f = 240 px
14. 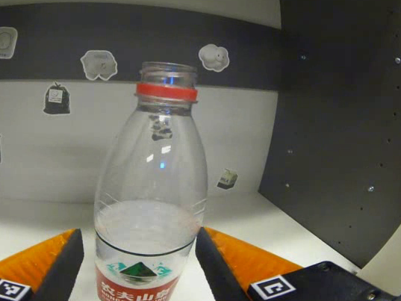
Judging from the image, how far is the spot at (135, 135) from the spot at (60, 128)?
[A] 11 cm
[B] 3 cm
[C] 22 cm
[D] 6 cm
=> C
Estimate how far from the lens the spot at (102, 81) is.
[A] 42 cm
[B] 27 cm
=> B
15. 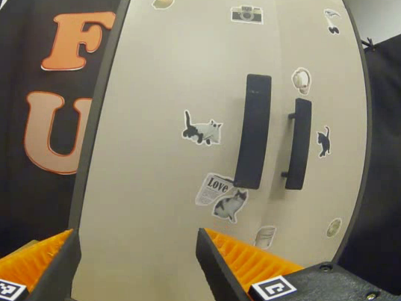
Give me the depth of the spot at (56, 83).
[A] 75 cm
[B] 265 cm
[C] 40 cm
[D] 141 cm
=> A
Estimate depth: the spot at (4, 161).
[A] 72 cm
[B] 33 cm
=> A
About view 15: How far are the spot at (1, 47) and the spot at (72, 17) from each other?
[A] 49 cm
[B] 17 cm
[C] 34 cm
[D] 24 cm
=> C
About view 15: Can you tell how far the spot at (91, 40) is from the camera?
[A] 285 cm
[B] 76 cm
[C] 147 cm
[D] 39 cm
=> B
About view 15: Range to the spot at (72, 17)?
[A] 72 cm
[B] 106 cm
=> A
